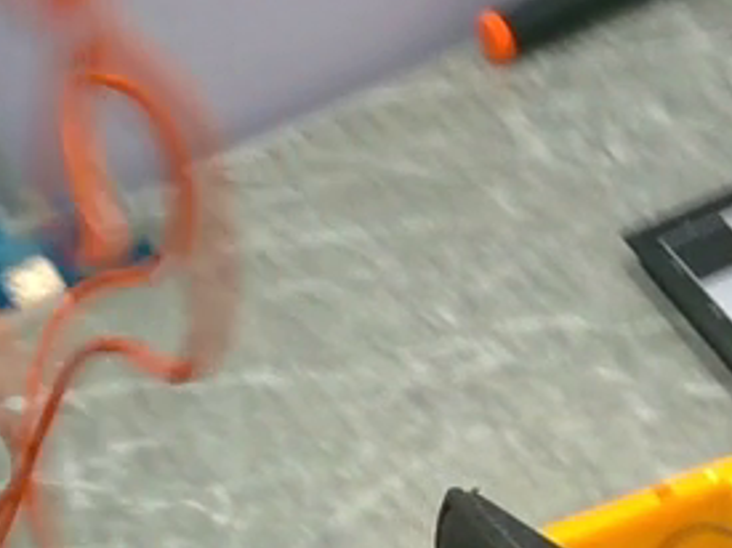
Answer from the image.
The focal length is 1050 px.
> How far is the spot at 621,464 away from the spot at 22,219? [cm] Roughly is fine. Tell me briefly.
approx 39 cm
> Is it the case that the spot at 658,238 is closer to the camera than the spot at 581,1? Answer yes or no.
Yes.
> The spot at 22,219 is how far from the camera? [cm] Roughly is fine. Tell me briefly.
Depth: 66 cm.
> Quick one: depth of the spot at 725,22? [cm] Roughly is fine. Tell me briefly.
Depth: 75 cm.
